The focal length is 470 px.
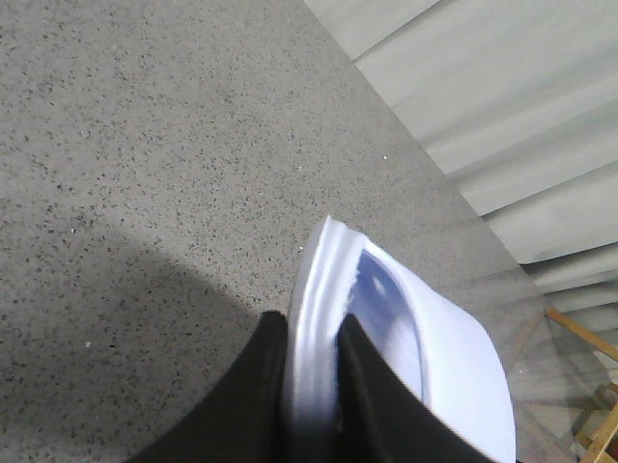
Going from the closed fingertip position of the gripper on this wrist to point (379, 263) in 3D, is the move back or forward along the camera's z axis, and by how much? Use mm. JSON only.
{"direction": "forward", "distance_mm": 33}

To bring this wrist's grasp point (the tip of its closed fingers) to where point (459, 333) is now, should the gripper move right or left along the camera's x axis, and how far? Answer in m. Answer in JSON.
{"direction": "right", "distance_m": 0.049}

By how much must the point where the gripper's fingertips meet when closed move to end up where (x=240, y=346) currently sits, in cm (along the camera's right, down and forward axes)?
(-4.5, 5.5, 19.6)

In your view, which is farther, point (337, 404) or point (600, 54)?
point (600, 54)

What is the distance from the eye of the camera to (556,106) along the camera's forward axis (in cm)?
64.5

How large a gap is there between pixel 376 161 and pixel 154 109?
31.0 cm

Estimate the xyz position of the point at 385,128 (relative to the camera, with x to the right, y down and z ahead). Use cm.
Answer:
(10.0, -11.0, 62.7)

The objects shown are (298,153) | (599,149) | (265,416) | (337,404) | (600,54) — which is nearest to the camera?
(265,416)

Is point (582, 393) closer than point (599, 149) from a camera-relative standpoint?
No

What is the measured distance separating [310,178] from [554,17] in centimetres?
36.8

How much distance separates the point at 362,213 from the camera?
50.2cm

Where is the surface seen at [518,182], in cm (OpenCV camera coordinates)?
(33.2, -4.7, 76.4)

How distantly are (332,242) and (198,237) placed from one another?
210 millimetres

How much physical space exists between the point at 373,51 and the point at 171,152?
1.228 feet

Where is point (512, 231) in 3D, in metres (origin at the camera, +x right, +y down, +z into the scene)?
(0.370, 0.036, 0.874)

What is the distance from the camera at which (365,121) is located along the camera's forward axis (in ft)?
1.92

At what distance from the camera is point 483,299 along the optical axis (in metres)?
0.71

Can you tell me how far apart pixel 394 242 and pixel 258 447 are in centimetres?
48.6

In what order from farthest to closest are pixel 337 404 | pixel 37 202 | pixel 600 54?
pixel 600 54 > pixel 37 202 > pixel 337 404

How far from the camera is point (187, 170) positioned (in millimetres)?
326

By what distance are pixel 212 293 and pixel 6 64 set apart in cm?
17.1

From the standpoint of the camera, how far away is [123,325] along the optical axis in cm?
25.4

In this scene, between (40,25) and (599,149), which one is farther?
(599,149)

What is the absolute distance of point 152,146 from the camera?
30.8 cm

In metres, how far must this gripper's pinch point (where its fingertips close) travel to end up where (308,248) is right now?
0.02

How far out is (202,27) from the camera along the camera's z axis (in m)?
0.39

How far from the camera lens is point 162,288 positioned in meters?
0.28
